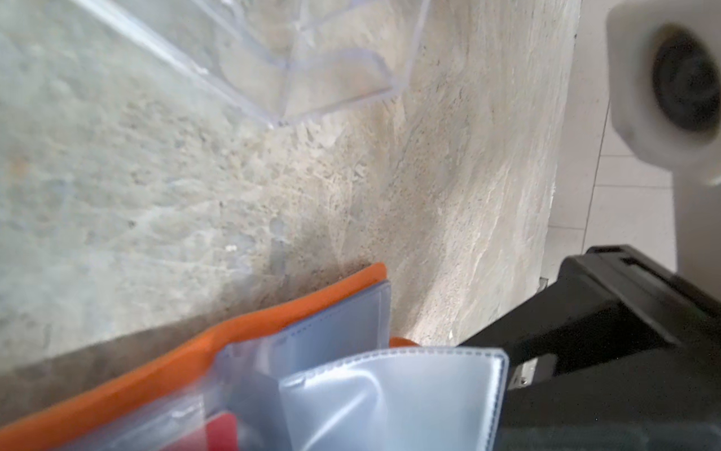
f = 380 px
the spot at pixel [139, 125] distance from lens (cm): 6
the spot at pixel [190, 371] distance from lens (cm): 7
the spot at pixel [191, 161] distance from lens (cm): 7
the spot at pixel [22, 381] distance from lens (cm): 5
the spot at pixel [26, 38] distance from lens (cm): 5
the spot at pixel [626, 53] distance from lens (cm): 8
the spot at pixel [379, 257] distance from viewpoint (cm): 14
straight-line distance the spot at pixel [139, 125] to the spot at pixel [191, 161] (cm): 1
